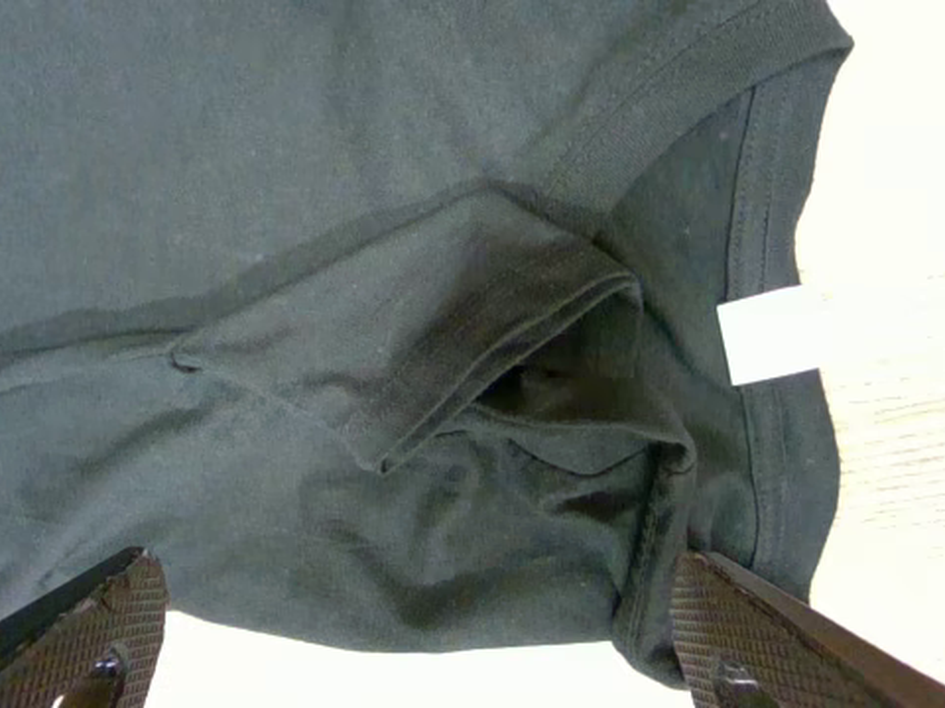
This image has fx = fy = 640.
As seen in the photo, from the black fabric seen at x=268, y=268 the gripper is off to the right.
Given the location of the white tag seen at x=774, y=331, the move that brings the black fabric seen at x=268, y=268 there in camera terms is 17.5 centimetres right, 2.4 centimetres down and 2.6 centimetres back.
